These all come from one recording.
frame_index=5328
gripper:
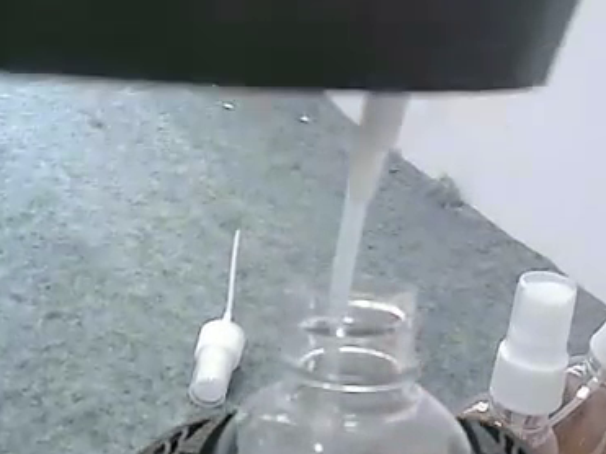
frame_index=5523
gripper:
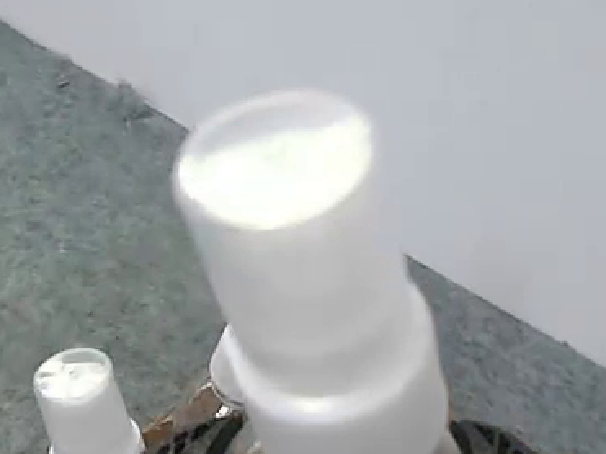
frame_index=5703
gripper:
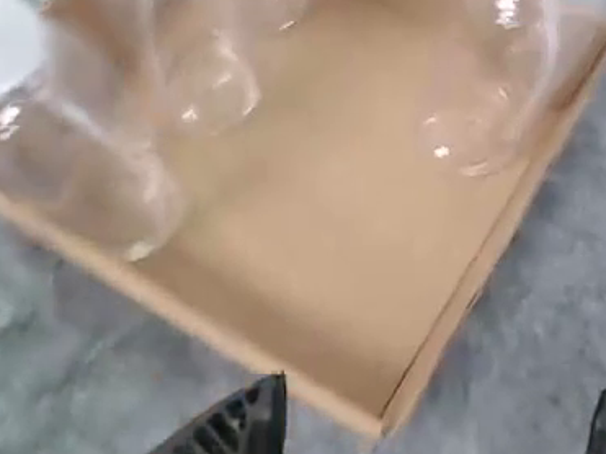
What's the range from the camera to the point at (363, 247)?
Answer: It's roughly 275 millimeters from the lens.
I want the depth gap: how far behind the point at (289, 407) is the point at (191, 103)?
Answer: The gap is 42 millimeters.
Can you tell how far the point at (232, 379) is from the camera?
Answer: It's 259 millimeters away.
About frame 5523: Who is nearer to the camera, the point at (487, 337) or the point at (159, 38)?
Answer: The point at (487, 337) is closer to the camera.
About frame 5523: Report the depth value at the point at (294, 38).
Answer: The depth is 456 millimeters.
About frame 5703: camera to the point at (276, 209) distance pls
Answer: About 281 millimeters.
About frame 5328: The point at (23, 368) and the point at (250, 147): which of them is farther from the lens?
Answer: Looks like the point at (250, 147).
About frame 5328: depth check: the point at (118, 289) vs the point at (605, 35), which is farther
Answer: The point at (605, 35), it's more distant.
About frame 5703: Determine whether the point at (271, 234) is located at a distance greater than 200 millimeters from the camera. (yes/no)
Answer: Yes
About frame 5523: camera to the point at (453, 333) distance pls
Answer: The point at (453, 333) sits about 426 millimeters away.
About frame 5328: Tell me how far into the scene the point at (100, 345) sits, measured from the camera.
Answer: Its depth is about 372 millimeters.
